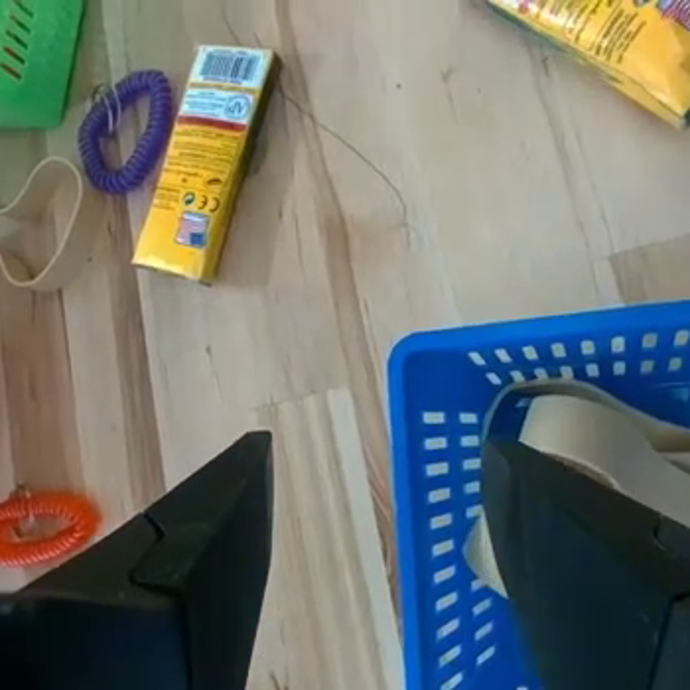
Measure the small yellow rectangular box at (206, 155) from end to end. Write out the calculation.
Physical size ≈ 9.4 cm
Opposite edges: (171, 273), (239, 48)
Apparent size = √((239 − 171)² + (273 − 48)²) = 235 px
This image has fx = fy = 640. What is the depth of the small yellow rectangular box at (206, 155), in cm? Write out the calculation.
Depth = focal length × physical size / apparent size = 640 × 9.4 / 235 = 25.6 cm
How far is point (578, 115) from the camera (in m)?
0.208
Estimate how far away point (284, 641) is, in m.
0.233
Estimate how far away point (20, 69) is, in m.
0.279
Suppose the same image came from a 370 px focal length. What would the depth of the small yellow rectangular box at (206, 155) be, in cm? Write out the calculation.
Depth = focal length × physical size / apparent size = 370 × 9.4 / 235 = 14.8 cm
